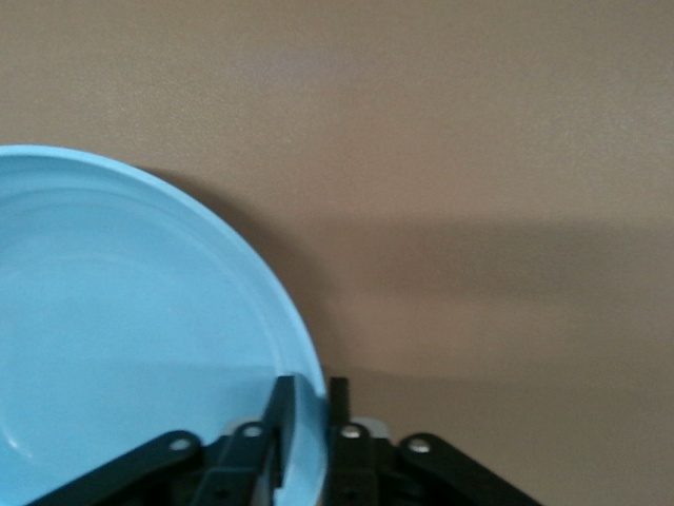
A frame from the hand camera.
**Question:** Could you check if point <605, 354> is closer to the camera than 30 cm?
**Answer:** yes

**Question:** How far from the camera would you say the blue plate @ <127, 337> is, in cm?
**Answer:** 15.9 cm

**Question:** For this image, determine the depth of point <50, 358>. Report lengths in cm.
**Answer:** 16.3 cm

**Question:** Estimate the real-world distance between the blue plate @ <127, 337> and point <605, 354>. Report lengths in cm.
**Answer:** 18.8 cm

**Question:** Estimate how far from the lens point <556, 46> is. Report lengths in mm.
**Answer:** 141 mm

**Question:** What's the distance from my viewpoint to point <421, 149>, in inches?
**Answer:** 5.9 in

